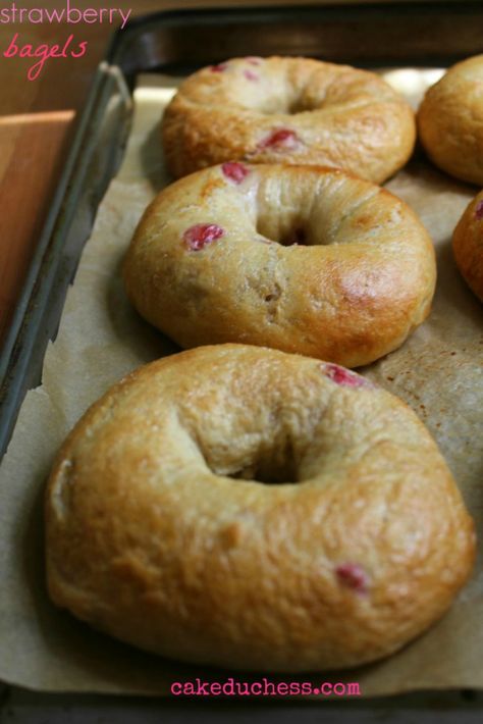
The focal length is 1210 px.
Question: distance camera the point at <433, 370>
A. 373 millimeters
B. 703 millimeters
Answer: A

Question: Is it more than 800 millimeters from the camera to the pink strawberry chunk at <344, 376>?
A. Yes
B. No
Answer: B

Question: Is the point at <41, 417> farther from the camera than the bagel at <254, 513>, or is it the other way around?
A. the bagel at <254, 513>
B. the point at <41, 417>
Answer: B

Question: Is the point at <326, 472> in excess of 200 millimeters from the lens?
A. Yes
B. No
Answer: A

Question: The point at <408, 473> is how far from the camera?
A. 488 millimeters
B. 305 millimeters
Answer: B

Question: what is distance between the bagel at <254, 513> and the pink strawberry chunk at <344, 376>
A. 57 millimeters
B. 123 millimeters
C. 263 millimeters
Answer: A

